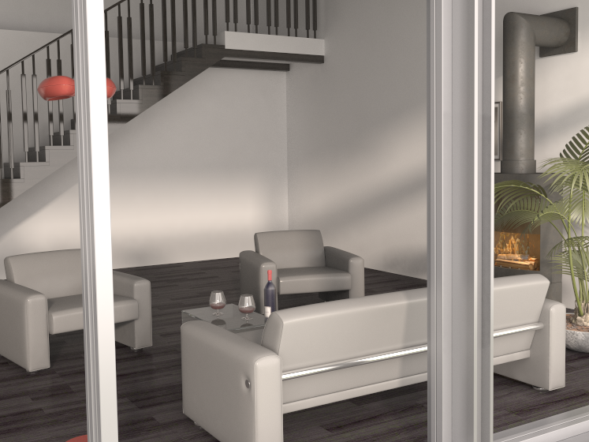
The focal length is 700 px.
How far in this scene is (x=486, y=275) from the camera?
3059mm

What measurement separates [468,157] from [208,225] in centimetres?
709

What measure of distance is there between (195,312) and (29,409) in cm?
129

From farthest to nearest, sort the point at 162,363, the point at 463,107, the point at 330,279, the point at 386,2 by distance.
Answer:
the point at 386,2 → the point at 330,279 → the point at 162,363 → the point at 463,107

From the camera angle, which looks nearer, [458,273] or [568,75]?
[458,273]

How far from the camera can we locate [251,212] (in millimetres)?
10136

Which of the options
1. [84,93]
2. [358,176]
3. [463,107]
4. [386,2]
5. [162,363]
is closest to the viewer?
[84,93]

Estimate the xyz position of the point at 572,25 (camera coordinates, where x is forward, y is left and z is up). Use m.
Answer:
(6.21, -2.44, 1.71)

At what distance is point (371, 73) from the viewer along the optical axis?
28.3 ft

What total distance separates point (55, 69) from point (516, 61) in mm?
5492

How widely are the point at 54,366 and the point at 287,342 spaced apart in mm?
2320

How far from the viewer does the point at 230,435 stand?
10.7ft

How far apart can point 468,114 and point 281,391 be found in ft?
4.78

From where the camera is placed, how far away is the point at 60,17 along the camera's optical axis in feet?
31.0

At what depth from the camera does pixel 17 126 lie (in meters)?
8.33

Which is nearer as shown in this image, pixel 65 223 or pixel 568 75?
pixel 568 75

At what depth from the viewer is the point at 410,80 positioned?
804cm

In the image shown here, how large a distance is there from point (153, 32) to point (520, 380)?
5831 mm

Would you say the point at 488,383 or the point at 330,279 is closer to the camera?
the point at 488,383

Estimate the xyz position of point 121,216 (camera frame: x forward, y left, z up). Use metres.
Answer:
(9.10, 2.28, 0.06)

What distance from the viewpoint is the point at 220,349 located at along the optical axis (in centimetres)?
332

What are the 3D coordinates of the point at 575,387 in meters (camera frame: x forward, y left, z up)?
(4.29, -1.68, -1.00)

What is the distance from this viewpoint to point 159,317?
6.24m
